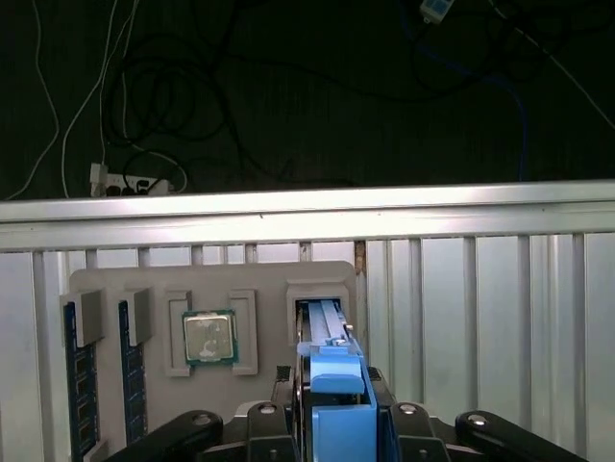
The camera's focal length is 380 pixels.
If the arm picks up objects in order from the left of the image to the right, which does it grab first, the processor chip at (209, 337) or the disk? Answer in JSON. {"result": "the processor chip"}
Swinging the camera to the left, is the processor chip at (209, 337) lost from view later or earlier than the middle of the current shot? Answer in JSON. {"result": "later"}
